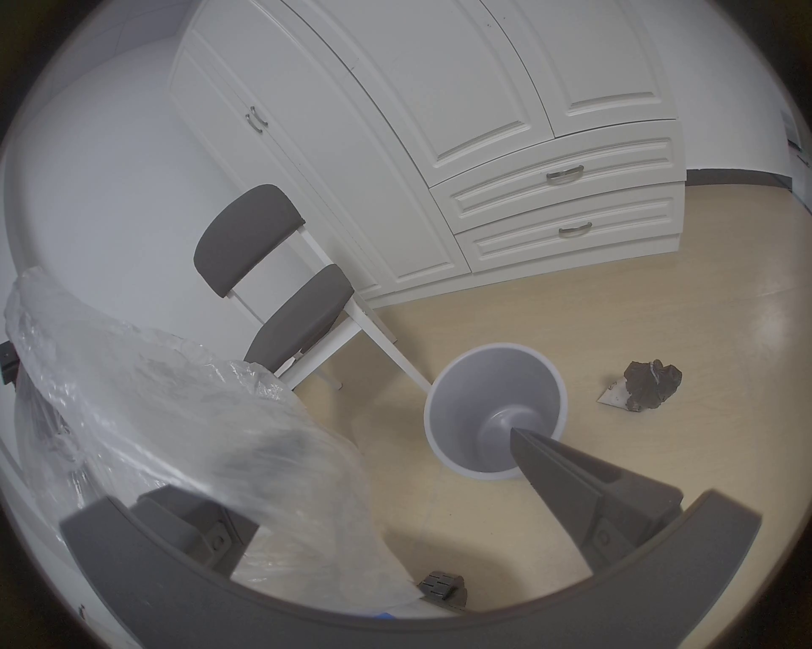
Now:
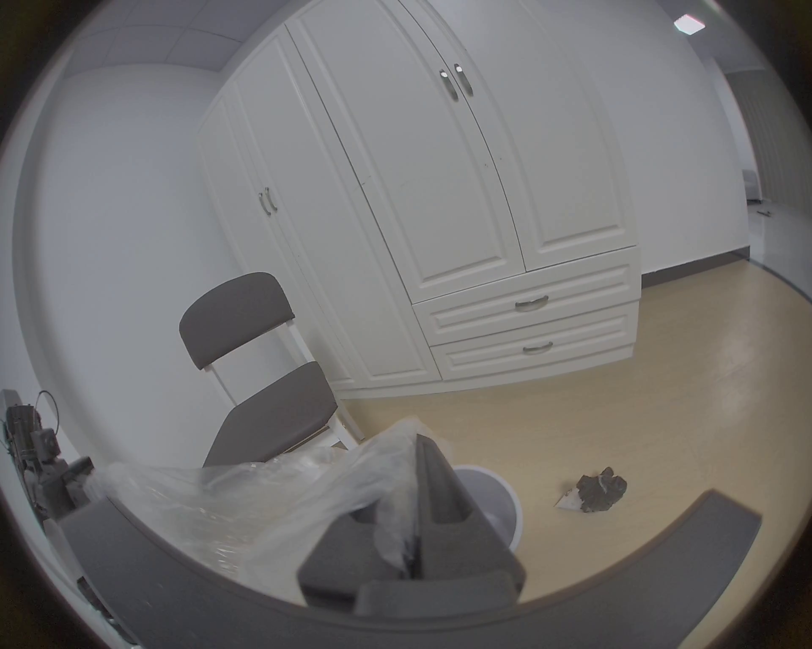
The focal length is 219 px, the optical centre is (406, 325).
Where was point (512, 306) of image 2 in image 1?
[543, 179]
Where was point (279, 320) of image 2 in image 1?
[290, 228]
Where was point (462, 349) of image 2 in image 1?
[490, 234]
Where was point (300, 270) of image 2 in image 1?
[305, 179]
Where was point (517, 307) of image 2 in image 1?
[548, 179]
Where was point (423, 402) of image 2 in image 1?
[454, 299]
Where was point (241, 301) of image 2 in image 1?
[248, 219]
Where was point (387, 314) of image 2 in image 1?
[404, 204]
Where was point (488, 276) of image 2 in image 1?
[511, 144]
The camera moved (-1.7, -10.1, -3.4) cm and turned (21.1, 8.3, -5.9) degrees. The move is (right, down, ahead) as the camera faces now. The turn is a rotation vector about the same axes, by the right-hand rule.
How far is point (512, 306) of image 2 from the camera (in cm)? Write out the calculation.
In image 1: (543, 179)
Lens distortion: too large to triangulate
Depth ≈ 67.5 cm
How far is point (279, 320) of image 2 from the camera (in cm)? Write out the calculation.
In image 1: (290, 228)
Lens distortion: too large to triangulate
Depth ≈ 66.4 cm
